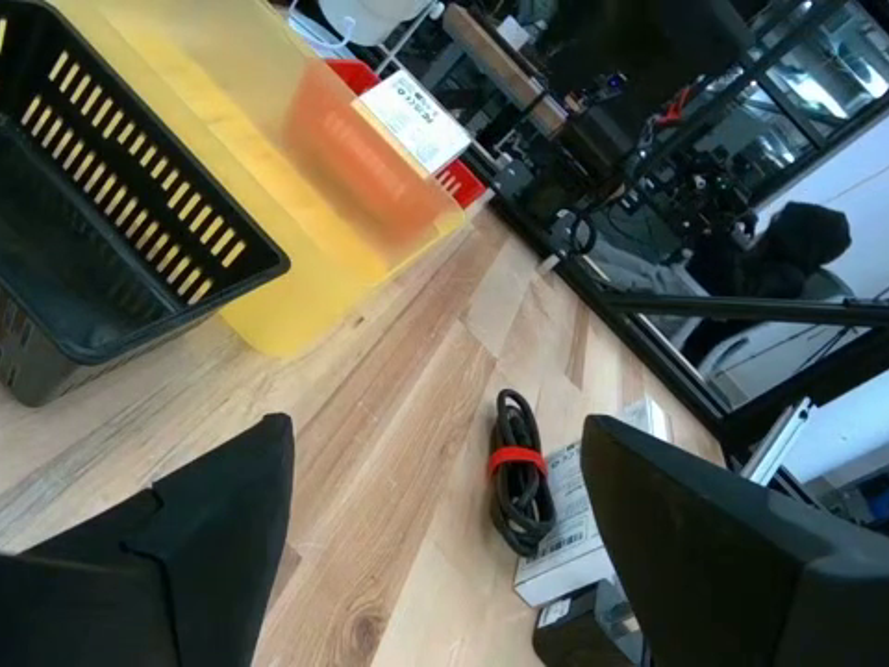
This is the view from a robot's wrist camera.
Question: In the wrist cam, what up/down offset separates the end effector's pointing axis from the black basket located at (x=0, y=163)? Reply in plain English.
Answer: Viewed through the wrist-mounted camera, the black basket is displaced vertically from the gripper's boresight by 39 millimeters up.

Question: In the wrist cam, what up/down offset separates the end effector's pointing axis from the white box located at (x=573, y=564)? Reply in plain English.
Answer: Viewed through the wrist-mounted camera, the white box located at (x=573, y=564) is displaced vertically from the gripper's boresight by 145 millimeters down.

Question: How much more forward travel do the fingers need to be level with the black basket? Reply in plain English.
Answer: The remaining forward travel before the fingers are even with the black basket is 171 millimeters.

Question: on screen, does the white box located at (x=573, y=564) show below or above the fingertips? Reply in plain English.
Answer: The white box located at (x=573, y=564) appears below the fingertips in the shot.

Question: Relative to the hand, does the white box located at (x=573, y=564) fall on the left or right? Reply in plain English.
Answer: To reach the white box located at (x=573, y=564), the hand has to go right.

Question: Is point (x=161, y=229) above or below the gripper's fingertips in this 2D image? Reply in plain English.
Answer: In the 2D image, point (x=161, y=229) is above the gripper's fingertips.

